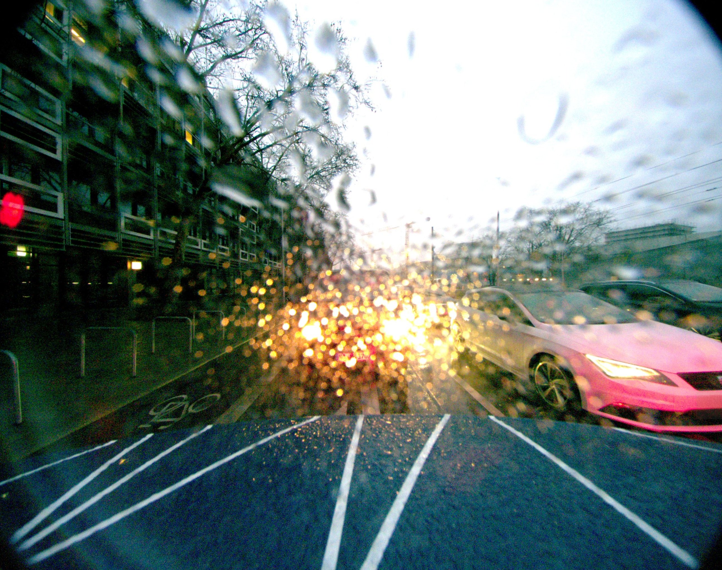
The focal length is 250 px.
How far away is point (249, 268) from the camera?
31.0 metres

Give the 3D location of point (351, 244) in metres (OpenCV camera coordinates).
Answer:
(-2.31, -8.85, 51.96)

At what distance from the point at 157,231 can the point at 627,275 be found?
5904 centimetres

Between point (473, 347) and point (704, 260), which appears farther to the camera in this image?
point (704, 260)

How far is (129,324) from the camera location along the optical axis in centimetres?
1052

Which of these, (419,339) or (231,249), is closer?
(419,339)

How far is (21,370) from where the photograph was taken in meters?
5.01

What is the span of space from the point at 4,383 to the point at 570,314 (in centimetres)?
991

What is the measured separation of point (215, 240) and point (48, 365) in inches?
798

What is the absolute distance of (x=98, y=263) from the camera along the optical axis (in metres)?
18.1

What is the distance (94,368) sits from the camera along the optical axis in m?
5.26

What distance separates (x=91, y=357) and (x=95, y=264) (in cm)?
1763

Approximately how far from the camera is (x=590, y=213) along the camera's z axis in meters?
60.3

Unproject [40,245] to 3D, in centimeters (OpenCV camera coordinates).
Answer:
(-1287, -171, 1015)

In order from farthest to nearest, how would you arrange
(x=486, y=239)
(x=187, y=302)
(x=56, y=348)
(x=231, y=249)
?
(x=486, y=239) > (x=231, y=249) > (x=187, y=302) > (x=56, y=348)

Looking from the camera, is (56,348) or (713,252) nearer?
(56,348)

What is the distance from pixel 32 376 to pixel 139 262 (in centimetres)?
1754

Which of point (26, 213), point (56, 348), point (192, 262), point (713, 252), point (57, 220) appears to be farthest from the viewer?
point (713, 252)

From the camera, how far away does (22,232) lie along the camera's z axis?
10.4 m

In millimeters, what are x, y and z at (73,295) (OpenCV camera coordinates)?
(-18094, 506, 15904)

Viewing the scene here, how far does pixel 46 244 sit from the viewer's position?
10372 millimetres

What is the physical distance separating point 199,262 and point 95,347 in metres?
15.7

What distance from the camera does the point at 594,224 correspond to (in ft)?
183
